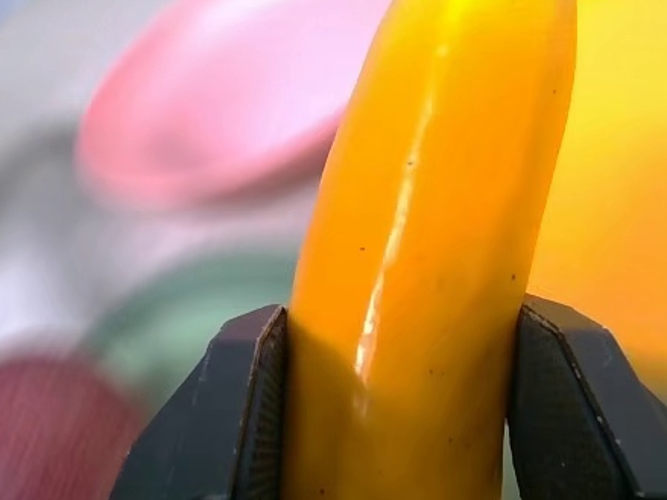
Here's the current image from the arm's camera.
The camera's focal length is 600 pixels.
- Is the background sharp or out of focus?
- Out of focus
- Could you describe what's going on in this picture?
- A smooth, glossy yellow-orange object that looks like a toy banana sits between two dark gripper fingers. Behind it are blurry shapes, including a pink dish-like item, something pale green, a dark red object and a bright yellow-orange area on the right.
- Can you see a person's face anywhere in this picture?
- No
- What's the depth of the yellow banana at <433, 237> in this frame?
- 8 centimeters
